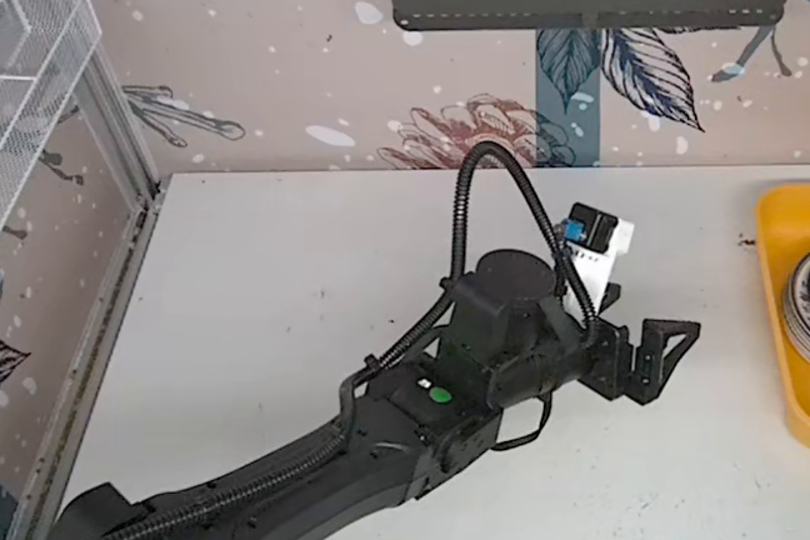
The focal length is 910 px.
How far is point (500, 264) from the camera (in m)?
0.642
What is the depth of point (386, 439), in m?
0.574
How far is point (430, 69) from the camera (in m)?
1.147
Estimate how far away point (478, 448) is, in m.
0.633
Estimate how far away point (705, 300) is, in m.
1.097
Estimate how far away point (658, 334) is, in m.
0.695
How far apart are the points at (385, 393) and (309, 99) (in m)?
0.667
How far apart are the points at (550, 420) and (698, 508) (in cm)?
28.5
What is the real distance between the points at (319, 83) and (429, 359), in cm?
60.4
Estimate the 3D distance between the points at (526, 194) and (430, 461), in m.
0.212
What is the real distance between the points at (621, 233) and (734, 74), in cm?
53.4
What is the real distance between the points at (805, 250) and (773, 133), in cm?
22.6
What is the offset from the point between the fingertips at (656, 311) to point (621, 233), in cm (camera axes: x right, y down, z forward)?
-3.9, -6.7, -8.5
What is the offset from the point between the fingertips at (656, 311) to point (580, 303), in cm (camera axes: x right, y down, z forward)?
-7.3, -1.4, -12.0
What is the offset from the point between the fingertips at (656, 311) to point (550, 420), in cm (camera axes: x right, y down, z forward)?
-9.5, 8.3, -6.9
